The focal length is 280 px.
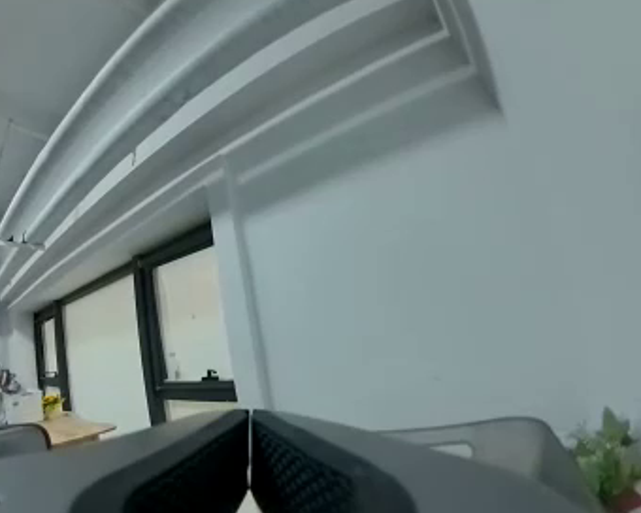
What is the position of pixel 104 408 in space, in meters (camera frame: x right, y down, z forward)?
(-1.522, 1.131, 1.508)

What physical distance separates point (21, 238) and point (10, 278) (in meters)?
0.958

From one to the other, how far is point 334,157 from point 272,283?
46.2 centimetres

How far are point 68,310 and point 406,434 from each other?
278.4 centimetres

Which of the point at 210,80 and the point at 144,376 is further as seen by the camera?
the point at 144,376

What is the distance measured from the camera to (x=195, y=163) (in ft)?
3.771

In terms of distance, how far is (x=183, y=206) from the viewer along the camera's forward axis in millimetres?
1152

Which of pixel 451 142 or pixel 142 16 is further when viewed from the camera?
pixel 142 16

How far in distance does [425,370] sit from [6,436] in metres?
0.816

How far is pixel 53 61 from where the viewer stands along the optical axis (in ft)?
3.993

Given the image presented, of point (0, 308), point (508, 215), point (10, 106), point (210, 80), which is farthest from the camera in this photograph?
point (0, 308)

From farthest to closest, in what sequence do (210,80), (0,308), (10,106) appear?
(0,308), (10,106), (210,80)

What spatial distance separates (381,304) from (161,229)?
111.9 centimetres

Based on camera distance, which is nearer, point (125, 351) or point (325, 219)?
point (325, 219)

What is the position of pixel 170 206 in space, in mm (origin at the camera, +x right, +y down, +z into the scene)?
(-651, -230, 1122)

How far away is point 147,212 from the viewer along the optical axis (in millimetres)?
1172

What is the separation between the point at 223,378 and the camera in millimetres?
1229

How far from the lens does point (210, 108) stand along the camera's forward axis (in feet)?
3.200

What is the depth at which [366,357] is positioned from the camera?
0.786 metres

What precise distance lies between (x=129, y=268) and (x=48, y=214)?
61.5 centimetres

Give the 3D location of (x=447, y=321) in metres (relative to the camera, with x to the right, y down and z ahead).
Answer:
(0.336, 0.164, 0.730)

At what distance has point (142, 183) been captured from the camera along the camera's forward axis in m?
1.209

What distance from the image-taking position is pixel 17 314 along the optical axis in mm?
1981
